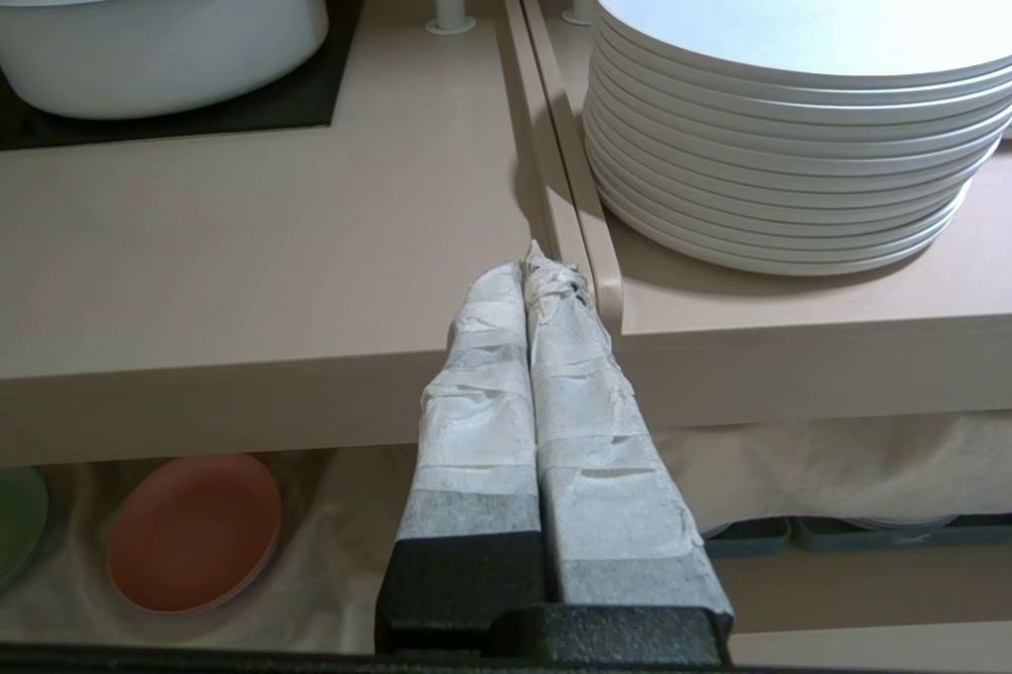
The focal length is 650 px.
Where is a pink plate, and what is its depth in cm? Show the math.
Position in the image: (197, 526)
Opposite edges: (109, 541), (278, 528)
Apparent size = √((278 - 109)² + (541 - 528)²) = 169 px
True size ≈ 18.6 cm
Depth = focal length × true size / apparent size = 650 × 18.6 / 169 = 71.5 cm
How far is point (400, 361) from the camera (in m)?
0.350
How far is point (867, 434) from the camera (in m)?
0.588
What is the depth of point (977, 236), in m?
0.383
